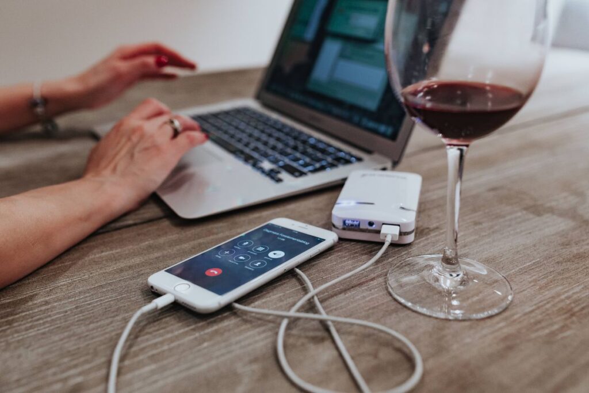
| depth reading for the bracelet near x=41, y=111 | 77.3 centimetres |
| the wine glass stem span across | 0.8 centimetres |
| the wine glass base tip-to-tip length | 7.4 centimetres |
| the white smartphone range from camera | 45.9 centimetres |
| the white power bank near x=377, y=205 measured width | 6.1 centimetres |
